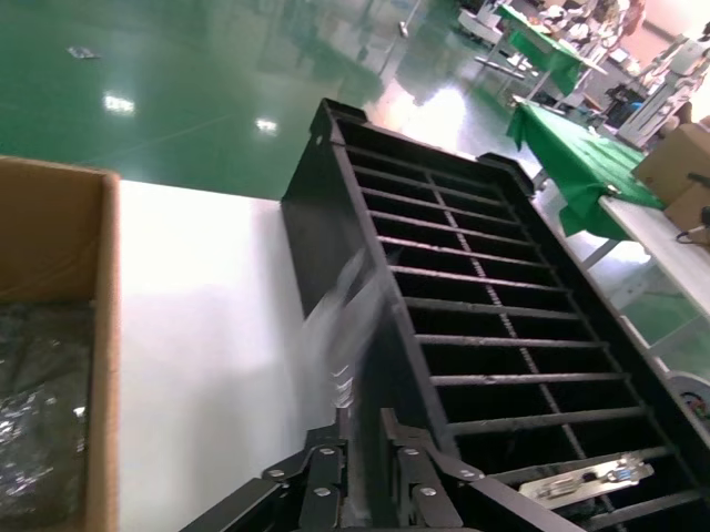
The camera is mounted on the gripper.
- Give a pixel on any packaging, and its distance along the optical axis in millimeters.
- (346, 321), 373 mm
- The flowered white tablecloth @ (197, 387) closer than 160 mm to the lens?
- This photo doesn't show any flowered white tablecloth.
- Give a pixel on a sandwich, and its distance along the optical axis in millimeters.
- I don't see a sandwich.
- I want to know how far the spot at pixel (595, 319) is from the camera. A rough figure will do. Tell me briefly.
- 506 mm or so.
